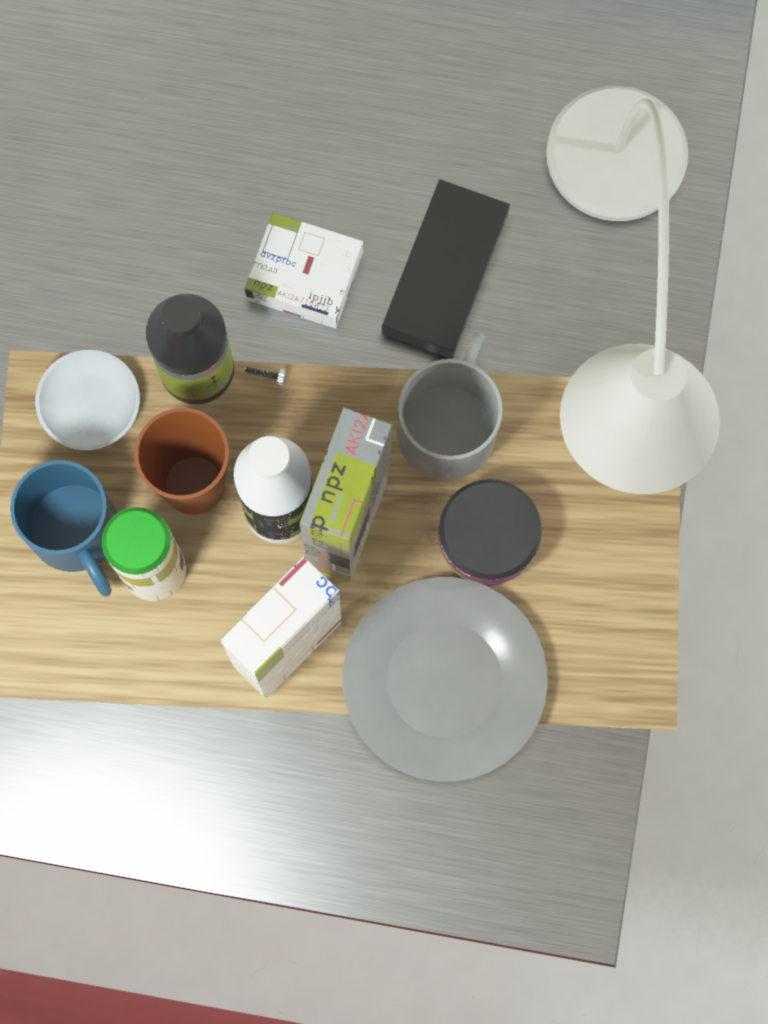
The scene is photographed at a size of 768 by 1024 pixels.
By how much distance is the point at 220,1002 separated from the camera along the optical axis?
2.219 meters

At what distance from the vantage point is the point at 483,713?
151.2 centimetres

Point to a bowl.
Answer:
(87, 399)

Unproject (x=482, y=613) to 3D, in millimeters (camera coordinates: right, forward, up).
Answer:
(82, 1523, -84)

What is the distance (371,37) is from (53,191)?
0.315 m

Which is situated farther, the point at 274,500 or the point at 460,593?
the point at 460,593

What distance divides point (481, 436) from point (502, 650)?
18.4 centimetres

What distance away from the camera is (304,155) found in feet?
5.302

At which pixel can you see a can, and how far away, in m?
(144, 553), 1.404 m

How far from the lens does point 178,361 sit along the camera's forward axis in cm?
146.0

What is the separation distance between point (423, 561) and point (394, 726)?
14.1 centimetres

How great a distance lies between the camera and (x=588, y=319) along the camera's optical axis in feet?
5.210

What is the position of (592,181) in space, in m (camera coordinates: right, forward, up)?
(0.181, 1.595, 0.287)

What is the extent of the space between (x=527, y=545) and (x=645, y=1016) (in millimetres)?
942

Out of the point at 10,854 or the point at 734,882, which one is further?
the point at 734,882

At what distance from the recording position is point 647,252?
160.1 centimetres

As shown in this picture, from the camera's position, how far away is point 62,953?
7.313 ft

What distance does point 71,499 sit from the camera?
5.069ft
